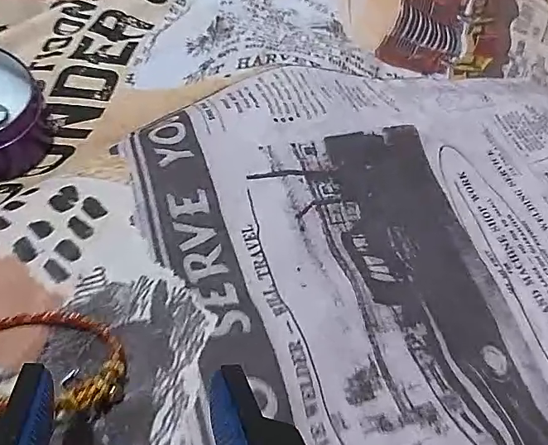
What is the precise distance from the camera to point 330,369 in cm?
16.0

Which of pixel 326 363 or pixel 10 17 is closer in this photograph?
pixel 326 363

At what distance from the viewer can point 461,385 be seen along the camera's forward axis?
0.17 meters

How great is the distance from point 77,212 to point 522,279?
19.0cm

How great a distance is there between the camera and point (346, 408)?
0.15m

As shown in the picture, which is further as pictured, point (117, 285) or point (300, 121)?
point (300, 121)

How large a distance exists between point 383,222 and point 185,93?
0.13 m

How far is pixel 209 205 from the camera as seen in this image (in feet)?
0.64

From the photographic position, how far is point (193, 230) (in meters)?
0.19

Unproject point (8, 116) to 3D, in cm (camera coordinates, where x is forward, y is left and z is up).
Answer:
(24.2, 13.8, 5.9)

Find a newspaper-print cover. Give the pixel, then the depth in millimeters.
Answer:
(391,205), 221 millimeters

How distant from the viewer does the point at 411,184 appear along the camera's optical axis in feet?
0.76

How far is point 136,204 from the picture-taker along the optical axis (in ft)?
0.62

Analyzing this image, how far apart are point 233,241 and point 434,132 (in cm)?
13.1

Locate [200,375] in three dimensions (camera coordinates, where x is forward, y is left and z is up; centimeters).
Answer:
(14.6, 2.1, -4.5)

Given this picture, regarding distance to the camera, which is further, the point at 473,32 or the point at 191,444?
the point at 473,32

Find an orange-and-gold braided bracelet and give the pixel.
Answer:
[18, 362]

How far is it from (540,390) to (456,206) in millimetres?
91

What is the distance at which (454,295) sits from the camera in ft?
0.65
